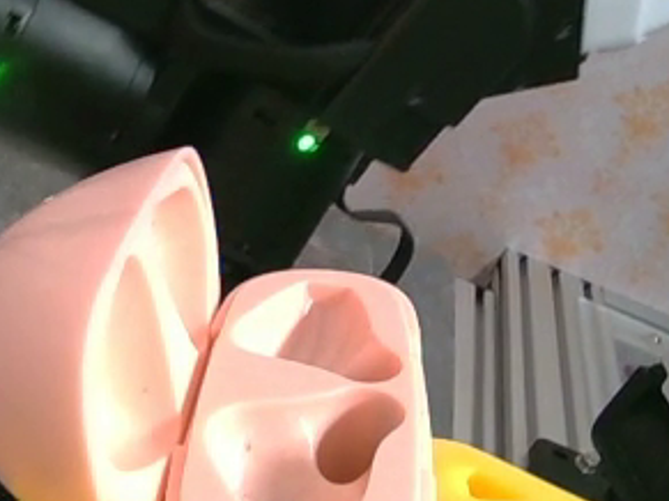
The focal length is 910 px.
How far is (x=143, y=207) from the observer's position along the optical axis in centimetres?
7.2

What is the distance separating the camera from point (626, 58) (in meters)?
0.676

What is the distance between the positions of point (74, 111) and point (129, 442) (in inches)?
6.41

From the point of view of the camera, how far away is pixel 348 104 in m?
0.213

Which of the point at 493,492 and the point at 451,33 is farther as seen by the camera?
the point at 451,33

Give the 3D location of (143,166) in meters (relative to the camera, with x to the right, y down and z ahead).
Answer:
(-0.017, -0.008, 0.080)

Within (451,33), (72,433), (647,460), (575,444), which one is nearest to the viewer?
(72,433)

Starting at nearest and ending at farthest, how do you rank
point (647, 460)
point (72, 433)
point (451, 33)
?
point (72, 433)
point (451, 33)
point (647, 460)

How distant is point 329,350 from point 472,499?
24mm

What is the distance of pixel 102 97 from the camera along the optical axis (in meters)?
0.217

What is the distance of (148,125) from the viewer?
8.85 inches

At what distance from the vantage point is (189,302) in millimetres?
87

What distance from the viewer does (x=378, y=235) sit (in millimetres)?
716

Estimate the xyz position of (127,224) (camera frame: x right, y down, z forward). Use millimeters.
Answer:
(-16, -2, 69)

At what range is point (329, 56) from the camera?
209 millimetres

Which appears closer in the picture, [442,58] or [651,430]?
[442,58]

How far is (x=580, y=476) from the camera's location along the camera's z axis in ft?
1.885

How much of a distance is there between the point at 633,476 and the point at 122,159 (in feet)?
1.052

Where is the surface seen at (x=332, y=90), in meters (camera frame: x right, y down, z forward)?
(-0.001, -0.038, 0.214)

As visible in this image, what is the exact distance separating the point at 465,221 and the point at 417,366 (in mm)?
692

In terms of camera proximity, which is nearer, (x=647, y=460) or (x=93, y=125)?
(x=93, y=125)

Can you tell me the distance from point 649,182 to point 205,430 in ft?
2.325

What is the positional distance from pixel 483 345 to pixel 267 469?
61.3 centimetres
